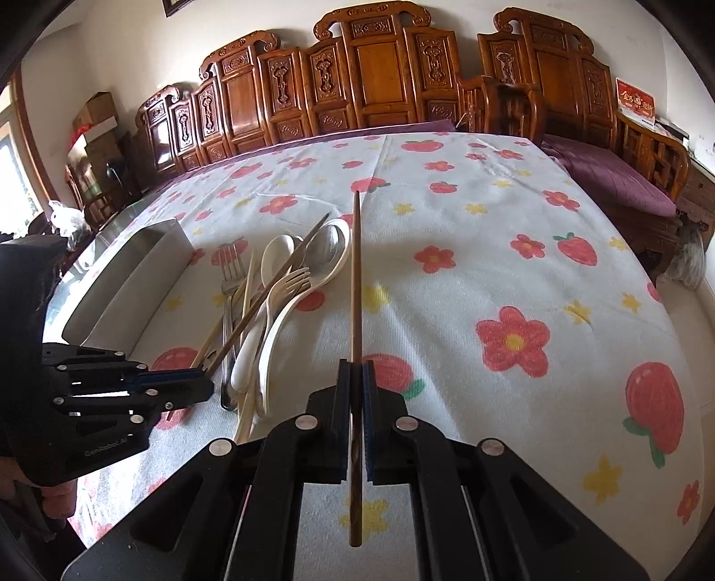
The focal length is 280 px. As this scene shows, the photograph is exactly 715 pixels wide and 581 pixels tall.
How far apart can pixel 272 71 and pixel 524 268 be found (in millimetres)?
1423

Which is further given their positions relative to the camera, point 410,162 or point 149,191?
point 149,191

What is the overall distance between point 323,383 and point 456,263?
14.4 centimetres

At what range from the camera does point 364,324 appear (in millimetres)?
195

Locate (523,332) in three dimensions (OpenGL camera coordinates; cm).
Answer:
(11.6, -2.1, -16.4)

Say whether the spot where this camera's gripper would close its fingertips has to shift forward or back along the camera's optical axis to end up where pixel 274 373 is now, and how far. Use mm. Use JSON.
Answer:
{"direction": "forward", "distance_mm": 51}

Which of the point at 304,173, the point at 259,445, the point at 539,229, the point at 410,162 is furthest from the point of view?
the point at 304,173

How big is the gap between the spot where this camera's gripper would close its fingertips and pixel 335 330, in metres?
0.07

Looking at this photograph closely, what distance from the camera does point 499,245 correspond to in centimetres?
22.7

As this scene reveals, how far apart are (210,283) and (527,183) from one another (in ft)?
1.37

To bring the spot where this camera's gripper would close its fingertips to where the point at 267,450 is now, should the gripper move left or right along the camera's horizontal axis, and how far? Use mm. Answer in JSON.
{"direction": "left", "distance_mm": 25}

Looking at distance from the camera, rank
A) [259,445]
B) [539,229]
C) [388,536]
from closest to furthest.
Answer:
[259,445] < [388,536] < [539,229]

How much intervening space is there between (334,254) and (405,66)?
1150mm

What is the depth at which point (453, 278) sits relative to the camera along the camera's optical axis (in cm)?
20.9

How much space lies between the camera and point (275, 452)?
0.213 ft

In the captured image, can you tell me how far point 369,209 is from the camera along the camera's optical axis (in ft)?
0.99

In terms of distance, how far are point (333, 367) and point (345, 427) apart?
96 millimetres

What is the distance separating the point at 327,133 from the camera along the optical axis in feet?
3.61

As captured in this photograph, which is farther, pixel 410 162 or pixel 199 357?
pixel 410 162

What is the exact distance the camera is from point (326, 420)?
0.08 metres

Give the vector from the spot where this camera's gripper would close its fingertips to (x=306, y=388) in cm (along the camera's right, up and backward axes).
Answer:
(-3.3, -1.9, -3.9)

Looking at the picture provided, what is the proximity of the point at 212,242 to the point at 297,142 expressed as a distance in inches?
38.43

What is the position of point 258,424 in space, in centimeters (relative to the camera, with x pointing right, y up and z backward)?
(-6.2, -7.8, -15.4)

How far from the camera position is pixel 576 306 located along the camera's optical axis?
16.6cm

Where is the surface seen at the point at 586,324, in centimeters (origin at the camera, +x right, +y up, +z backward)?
(17.4, -1.7, -15.3)

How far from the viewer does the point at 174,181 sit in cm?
124.8

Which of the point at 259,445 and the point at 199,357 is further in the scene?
the point at 199,357
